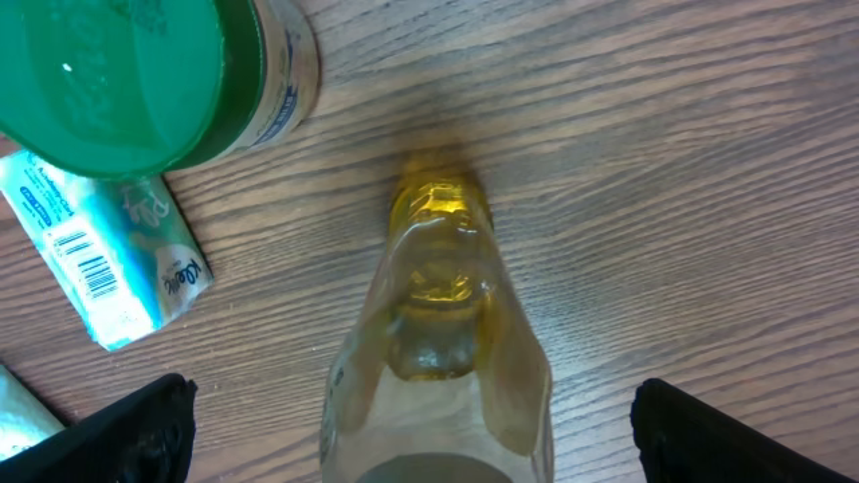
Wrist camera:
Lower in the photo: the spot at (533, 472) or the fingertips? the spot at (533, 472)
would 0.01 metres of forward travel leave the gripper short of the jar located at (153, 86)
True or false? true
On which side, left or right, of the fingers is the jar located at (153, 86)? left
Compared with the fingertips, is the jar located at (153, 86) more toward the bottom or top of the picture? top
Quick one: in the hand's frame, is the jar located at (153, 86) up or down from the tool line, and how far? 0.062 metres up
